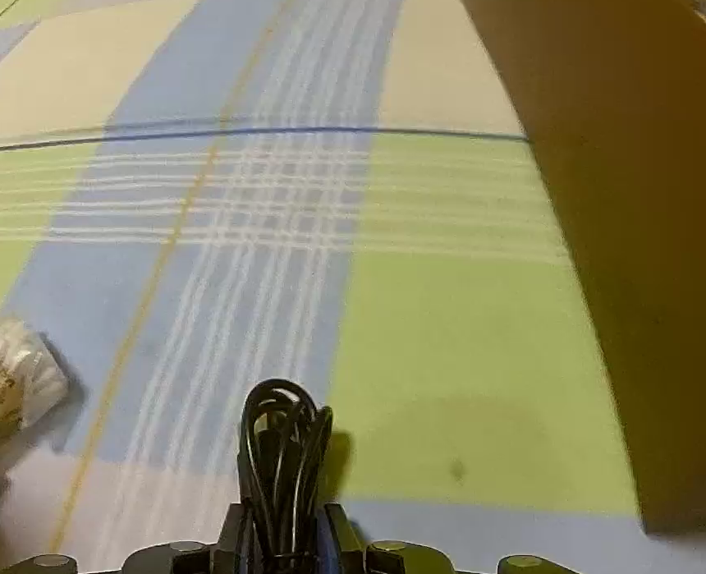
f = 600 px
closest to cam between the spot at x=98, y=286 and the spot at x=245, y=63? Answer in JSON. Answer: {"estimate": "spot at x=98, y=286"}
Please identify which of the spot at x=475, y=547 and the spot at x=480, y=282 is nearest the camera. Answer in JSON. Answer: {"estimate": "spot at x=475, y=547"}
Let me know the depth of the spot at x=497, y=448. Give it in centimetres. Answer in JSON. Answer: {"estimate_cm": 17.9}
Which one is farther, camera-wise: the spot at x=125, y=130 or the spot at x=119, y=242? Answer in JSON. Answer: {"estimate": "spot at x=125, y=130"}
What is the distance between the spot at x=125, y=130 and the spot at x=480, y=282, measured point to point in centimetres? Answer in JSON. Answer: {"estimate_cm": 20.1}
